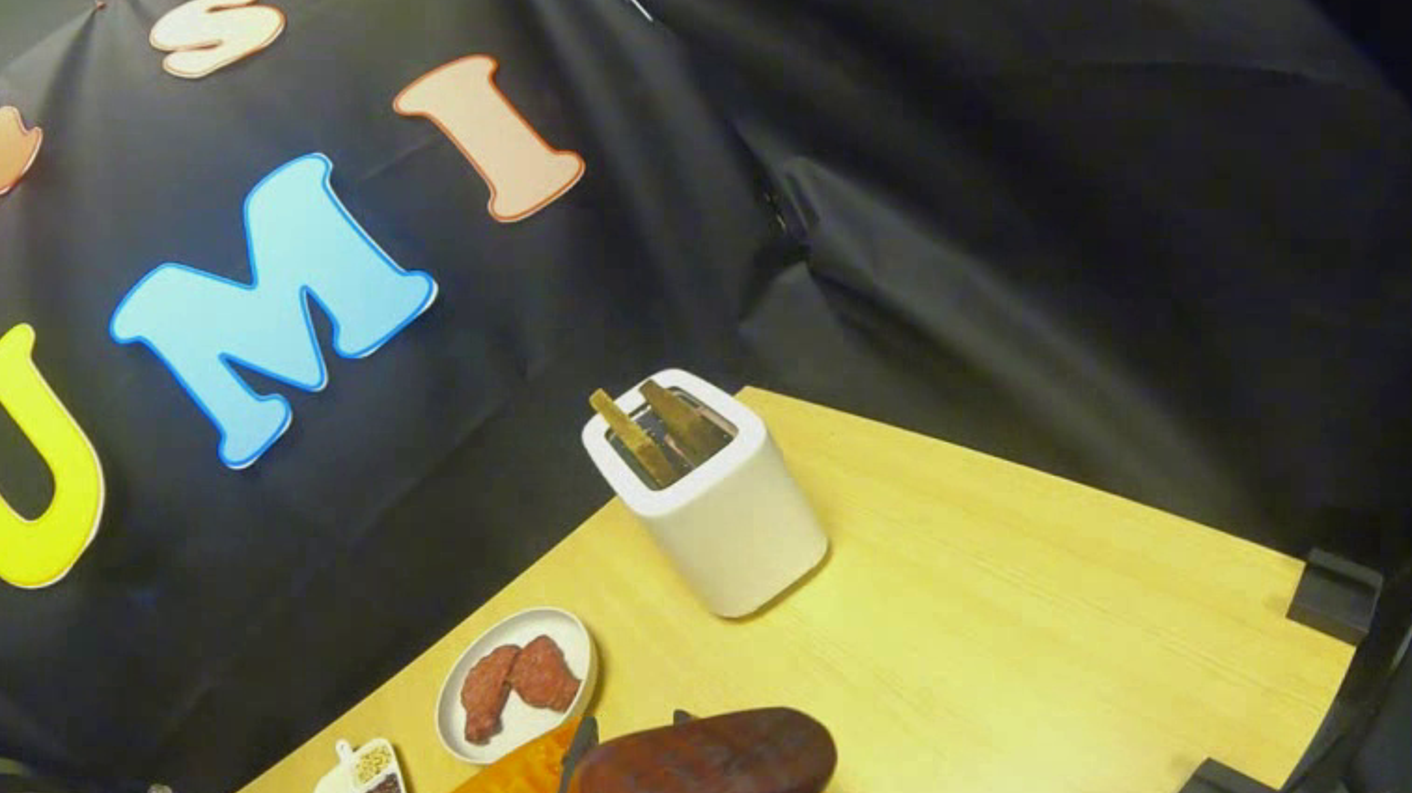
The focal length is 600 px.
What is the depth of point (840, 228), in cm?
79.4
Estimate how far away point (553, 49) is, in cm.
68.6
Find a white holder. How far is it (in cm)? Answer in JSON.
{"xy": [730, 521], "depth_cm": 42.0}
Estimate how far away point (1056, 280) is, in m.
0.605
